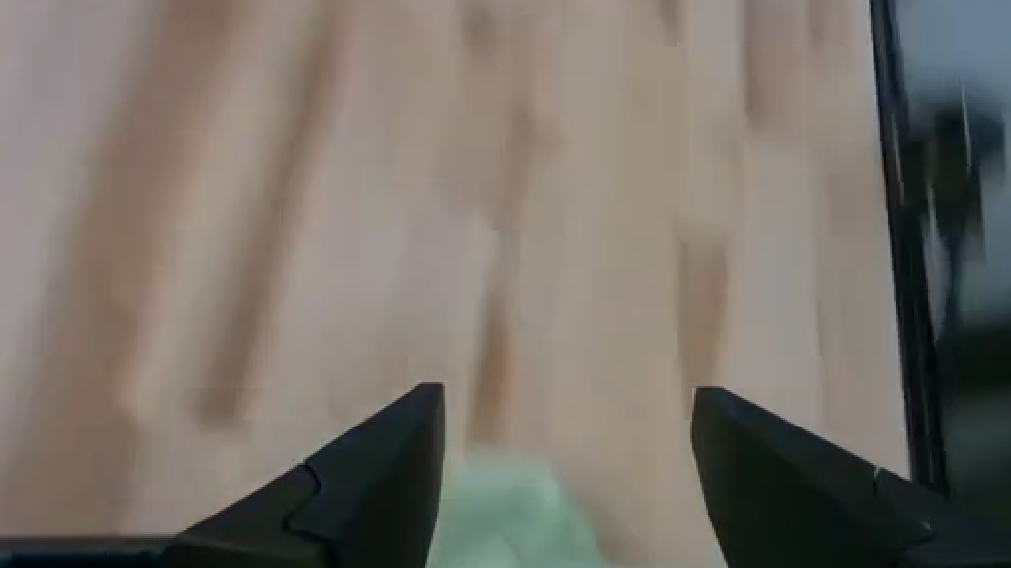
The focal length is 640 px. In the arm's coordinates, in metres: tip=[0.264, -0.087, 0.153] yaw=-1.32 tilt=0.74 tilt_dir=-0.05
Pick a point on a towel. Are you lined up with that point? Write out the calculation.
Towel: pixel (503, 563)
Spot straight below the gripper: (442, 493)
Offset right in the picture: about 0.027 m
Offset up in the picture: about -0.029 m
Picture right, in the arm's axes = (cos(yaw), sin(yaw)) = (cos(-1.32), sin(-1.32)) = (0.248, -0.969)
Picture up, in the arm's axes = (-sin(yaw), cos(yaw)) = (0.969, 0.248)
Move = offset right * picture right + offset up * picture up = 0.027 * (0.248, -0.969) + (-0.029) * (0.969, 0.248) = (-0.021, -0.033) m
Goal = tip + move = (0.264, -0.087) + (-0.021, -0.033) = (0.243, -0.120) m
Distance to move = sqrt((-0.021)^2 + (-0.033)^2) = 0.039 m
Lined up (within 0.02 m)? 0.039 >= 0.02, so no
